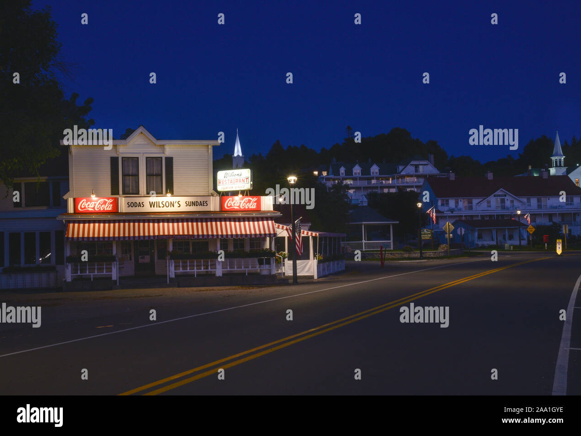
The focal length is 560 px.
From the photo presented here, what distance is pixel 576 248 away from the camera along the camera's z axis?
221 feet

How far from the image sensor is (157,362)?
960 centimetres

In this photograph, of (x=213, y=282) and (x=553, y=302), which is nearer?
(x=553, y=302)

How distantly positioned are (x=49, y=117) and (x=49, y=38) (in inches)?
126

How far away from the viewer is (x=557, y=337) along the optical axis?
1149cm

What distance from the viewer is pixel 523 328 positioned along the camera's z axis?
41.3 ft

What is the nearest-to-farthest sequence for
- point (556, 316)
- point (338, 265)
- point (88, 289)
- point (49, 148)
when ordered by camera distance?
point (556, 316), point (49, 148), point (88, 289), point (338, 265)

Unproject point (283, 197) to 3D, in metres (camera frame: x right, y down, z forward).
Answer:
(-0.54, -1.56, 42.16)

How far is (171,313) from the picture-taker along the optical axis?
17.5 meters

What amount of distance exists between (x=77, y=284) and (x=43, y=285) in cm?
316

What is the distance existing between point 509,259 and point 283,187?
2363 cm

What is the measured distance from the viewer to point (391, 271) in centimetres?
3644

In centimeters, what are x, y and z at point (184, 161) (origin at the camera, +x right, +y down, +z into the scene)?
(-592, -316, 3106)

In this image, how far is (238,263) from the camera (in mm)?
29763

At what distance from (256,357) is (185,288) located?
60.8 ft

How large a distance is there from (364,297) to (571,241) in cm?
6536

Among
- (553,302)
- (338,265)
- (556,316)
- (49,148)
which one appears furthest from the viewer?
(338,265)

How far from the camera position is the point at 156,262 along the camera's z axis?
1210 inches

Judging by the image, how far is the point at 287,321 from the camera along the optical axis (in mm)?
14172

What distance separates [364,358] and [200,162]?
919 inches

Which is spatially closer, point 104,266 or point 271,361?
point 271,361

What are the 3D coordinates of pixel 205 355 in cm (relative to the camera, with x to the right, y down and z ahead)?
(-155, 250, 1010)

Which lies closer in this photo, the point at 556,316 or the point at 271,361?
the point at 271,361
